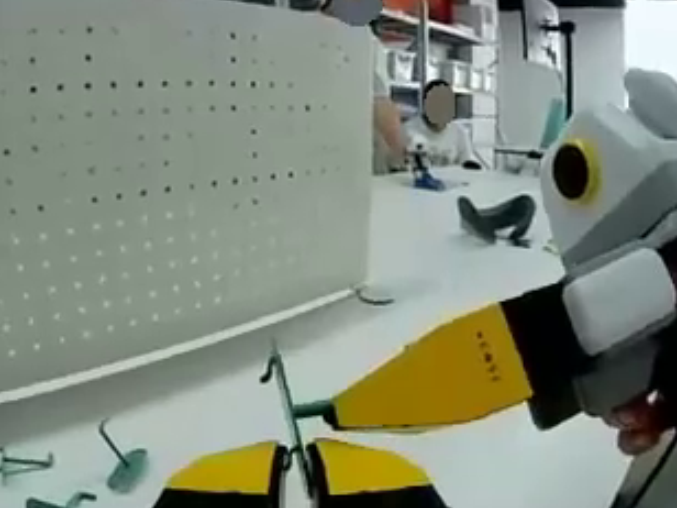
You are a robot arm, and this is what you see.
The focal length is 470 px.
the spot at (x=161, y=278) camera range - 44 cm
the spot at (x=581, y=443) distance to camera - 33 cm
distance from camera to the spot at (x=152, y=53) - 38 cm
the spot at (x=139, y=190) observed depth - 41 cm
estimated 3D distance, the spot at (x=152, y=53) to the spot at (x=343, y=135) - 27 cm
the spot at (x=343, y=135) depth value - 58 cm
